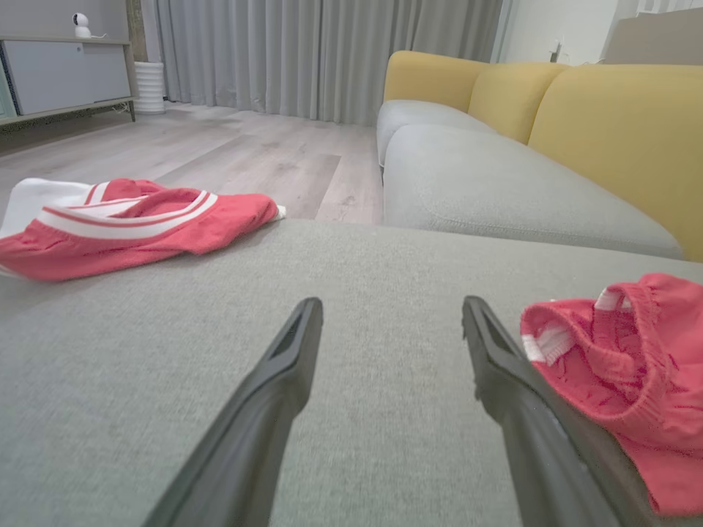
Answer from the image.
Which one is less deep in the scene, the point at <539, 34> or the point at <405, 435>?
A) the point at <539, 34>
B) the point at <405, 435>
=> B)
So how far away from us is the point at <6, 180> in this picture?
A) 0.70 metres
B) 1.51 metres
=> B)
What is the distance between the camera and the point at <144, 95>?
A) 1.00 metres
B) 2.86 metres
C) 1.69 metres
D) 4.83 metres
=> B)
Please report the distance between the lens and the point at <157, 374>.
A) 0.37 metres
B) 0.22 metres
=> B)
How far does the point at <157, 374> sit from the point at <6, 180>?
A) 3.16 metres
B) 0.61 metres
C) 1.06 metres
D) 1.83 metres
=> D)
